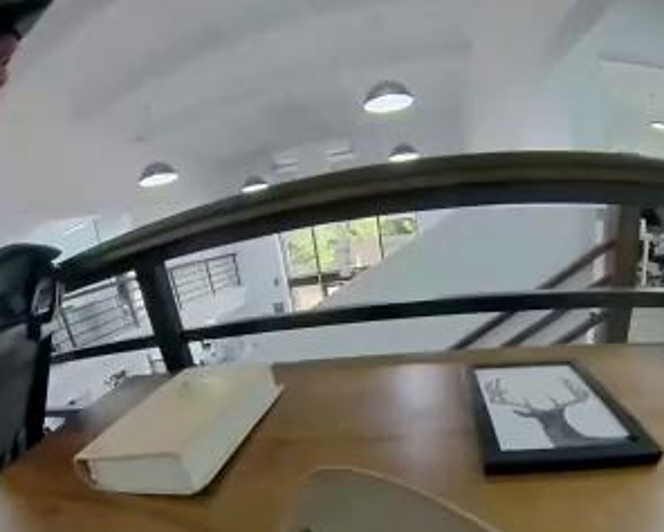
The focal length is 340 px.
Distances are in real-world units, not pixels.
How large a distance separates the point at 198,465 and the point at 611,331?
2.22 m

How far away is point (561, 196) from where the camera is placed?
46.0cm

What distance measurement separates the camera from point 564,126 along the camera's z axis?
2.52 m

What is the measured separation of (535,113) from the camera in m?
3.05

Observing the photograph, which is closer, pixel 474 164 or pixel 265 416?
pixel 265 416

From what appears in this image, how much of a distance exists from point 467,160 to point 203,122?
560.8 cm

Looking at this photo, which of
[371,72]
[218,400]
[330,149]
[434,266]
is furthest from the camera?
[330,149]

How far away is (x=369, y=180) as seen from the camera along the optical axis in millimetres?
523

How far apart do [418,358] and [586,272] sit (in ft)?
5.75

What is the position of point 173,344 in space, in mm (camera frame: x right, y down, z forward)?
(-337, 149, 678)

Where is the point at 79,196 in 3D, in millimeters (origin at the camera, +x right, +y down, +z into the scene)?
(-3746, -1282, 4771)

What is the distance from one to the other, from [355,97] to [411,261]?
13.281 feet

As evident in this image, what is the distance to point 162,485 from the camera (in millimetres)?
243

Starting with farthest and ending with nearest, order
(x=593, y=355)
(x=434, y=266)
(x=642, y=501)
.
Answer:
(x=434, y=266), (x=593, y=355), (x=642, y=501)

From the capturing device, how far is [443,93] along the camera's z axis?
524.6 cm

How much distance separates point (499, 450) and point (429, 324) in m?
1.77

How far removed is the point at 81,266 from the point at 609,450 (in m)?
0.94

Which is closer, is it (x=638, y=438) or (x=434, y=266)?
(x=638, y=438)

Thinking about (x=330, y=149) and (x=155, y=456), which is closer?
(x=155, y=456)

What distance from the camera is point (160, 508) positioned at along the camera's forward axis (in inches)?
9.08

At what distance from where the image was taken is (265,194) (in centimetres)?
57.8

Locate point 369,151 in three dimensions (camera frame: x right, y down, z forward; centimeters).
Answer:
(62.6, -203.6, 622.6)

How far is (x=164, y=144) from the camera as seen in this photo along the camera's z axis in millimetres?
5552
